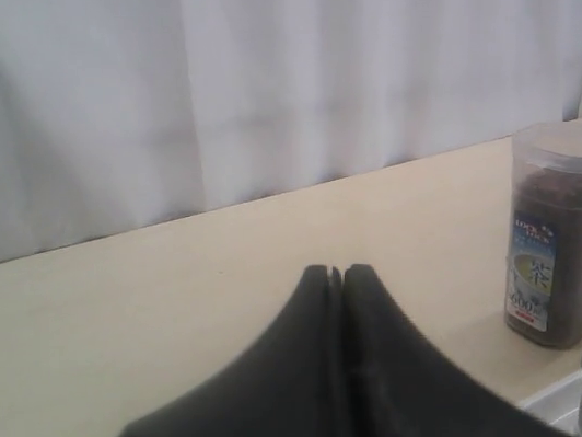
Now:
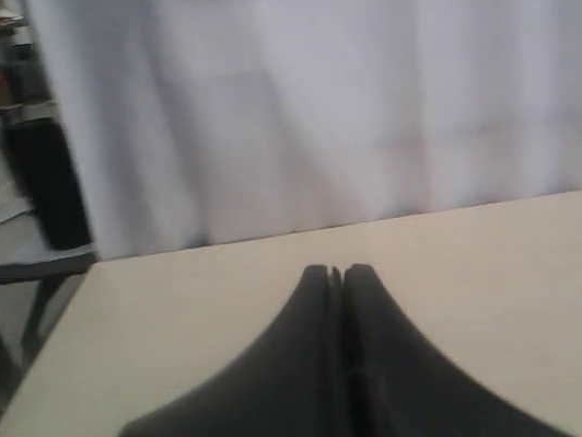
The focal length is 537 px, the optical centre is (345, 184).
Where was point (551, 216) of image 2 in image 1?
[326, 202]
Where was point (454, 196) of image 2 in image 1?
[232, 191]
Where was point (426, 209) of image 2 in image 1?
[203, 208]
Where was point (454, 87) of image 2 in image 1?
[221, 78]
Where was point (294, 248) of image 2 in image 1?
[46, 268]
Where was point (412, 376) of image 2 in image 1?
on the gripper
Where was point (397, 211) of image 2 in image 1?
[172, 213]
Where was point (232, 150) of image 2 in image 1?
out of view
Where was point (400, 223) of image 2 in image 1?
[176, 226]
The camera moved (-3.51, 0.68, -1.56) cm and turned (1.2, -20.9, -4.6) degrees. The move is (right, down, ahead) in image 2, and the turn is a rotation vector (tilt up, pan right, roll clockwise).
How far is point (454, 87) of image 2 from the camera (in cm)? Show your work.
Match in image 1: (221, 78)
Lens distortion: small
With the camera's turn undone = (221, 78) rotated by (-1.2, 20.9, 4.6) degrees = (428, 90)
Shift in x = 428 - 454 = -26 px
Pixels from centre = 428 - 345 = 83 px
Depth = (focal length * move right - pixels from centre * move ahead) / shift = (537 * (-3.51) - 83 * (-1.56)) / (-26) = (-1884.87 - (-129.48)) / (-26) = -1755.39 / (-26) = 67.5 cm
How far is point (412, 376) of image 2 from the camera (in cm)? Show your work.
Match in image 1: it moves with the camera, so can't triangulate
Depth by eye ~ 7.2 cm
